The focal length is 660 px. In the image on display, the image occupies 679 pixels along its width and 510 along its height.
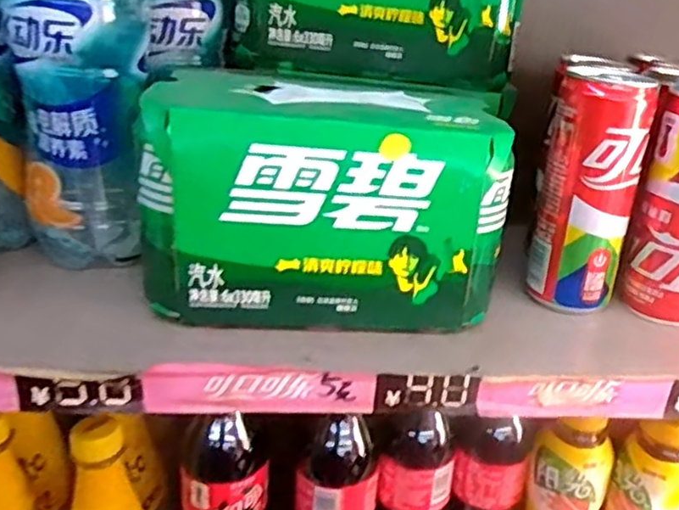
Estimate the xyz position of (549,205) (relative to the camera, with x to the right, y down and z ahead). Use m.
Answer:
(0.131, -0.031, 0.392)

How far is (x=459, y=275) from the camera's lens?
0.351m

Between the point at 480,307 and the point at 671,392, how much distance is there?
0.119 metres

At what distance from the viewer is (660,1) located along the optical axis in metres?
0.596

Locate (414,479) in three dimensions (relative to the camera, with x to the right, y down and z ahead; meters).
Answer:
(0.059, 0.171, 0.501)

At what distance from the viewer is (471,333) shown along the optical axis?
37.9 cm

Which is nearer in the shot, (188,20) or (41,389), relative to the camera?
(41,389)

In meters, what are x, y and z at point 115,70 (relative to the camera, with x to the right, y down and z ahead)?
(-0.121, -0.102, 0.390)

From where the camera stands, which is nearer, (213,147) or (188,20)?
(213,147)

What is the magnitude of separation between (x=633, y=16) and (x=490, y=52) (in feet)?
0.894

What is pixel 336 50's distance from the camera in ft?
1.423

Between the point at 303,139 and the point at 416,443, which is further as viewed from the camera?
the point at 416,443

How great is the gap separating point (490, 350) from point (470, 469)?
177 millimetres

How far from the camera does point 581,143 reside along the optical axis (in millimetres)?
369

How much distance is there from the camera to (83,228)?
1.349ft

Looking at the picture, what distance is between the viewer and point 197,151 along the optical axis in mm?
329

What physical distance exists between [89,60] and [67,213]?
8.7 cm

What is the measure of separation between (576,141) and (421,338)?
0.147m

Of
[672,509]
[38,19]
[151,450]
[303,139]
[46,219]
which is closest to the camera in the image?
[303,139]

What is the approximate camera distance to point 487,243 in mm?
356

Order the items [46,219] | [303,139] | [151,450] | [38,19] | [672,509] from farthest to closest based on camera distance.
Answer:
[151,450], [672,509], [46,219], [38,19], [303,139]

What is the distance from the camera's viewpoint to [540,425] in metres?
0.514

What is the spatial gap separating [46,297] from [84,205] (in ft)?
0.181
